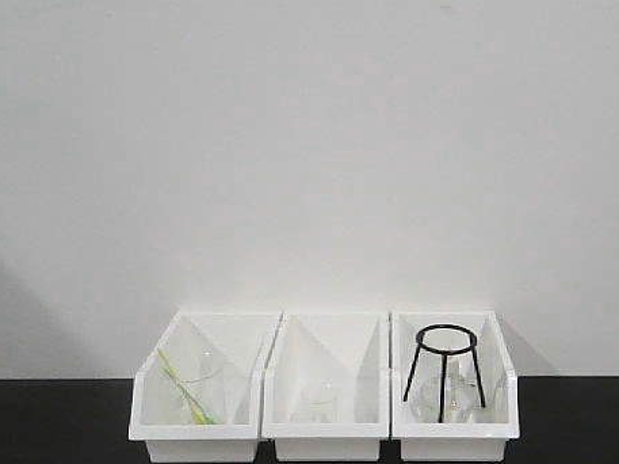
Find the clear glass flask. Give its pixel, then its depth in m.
(459, 394), 0.913 m
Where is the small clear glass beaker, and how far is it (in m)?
(320, 395), 0.972 m
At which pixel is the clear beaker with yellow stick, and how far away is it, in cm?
(201, 387), 99.4 cm
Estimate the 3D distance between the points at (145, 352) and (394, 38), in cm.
58.3
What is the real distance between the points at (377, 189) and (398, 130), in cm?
8.4
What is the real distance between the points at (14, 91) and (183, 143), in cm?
21.9
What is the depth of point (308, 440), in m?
0.82
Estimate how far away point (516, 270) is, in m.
0.97
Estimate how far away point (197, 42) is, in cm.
84.3
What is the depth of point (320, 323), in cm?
98.8
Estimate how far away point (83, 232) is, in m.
0.95
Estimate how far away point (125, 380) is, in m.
1.04
